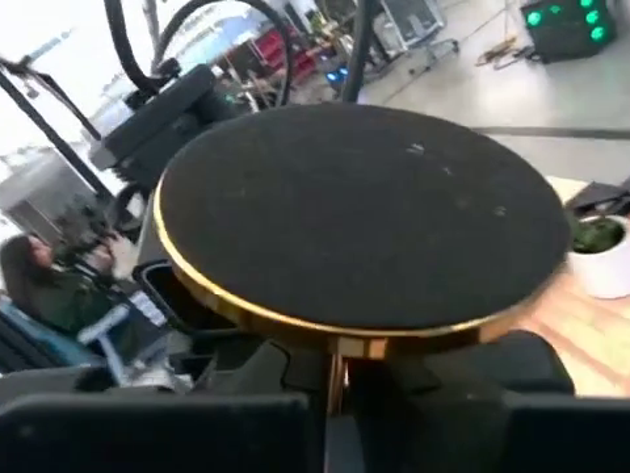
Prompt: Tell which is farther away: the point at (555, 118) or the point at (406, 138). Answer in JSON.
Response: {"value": "point at (555, 118)"}

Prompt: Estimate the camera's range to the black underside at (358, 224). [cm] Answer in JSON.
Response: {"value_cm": 7.2}

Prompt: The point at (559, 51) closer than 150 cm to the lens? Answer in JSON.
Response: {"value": false}

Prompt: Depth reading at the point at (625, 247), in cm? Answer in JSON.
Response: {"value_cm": 50.7}

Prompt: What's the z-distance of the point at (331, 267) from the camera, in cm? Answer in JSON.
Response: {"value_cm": 6.5}

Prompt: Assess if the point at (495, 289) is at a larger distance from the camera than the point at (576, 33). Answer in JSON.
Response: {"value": false}

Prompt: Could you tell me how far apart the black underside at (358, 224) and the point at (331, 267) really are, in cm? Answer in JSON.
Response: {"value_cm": 1.1}

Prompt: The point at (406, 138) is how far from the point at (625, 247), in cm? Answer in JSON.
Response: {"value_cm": 53.9}

